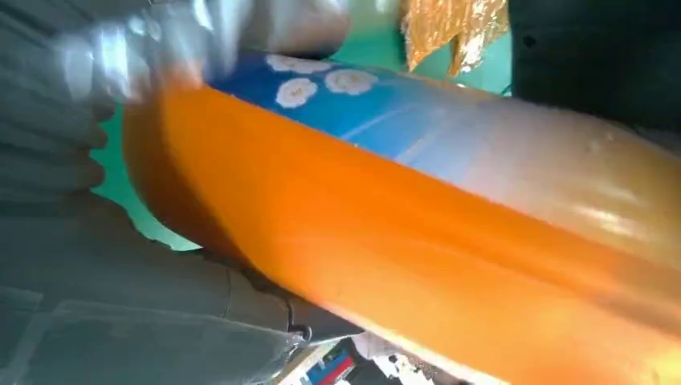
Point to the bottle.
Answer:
(402, 265)

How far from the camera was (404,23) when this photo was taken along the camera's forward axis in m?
0.436
